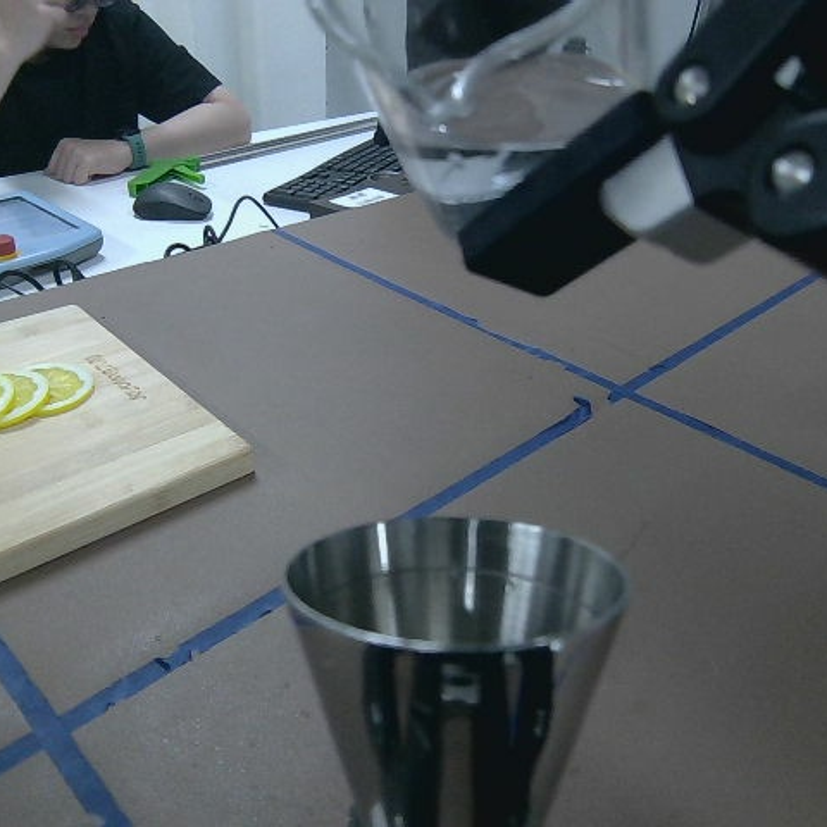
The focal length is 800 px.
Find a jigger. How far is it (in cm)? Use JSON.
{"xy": [440, 724], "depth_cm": 9.6}
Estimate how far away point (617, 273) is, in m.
0.717
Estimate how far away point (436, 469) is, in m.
0.458
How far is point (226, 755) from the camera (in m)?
0.301
